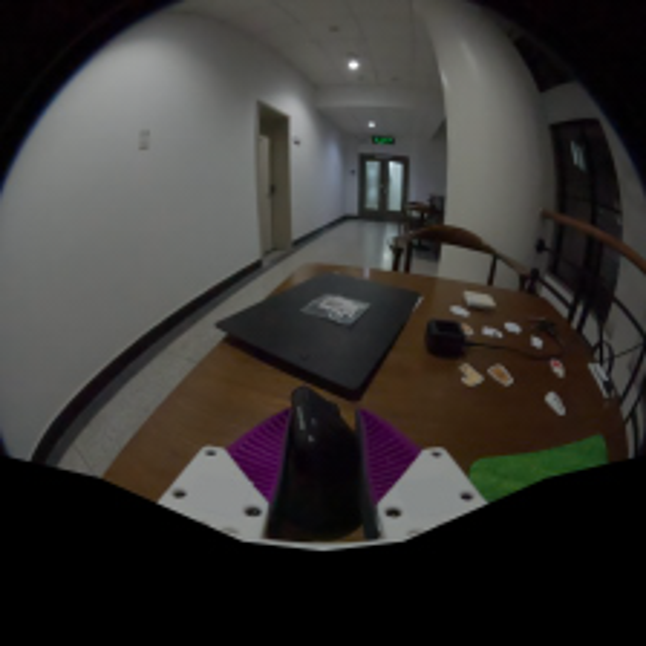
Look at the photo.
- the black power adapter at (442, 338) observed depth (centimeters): 30.7
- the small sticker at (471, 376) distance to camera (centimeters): 27.4
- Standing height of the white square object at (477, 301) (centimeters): 1.8
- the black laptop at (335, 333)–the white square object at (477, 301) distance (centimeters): 30.5
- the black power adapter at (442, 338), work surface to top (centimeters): 3.2
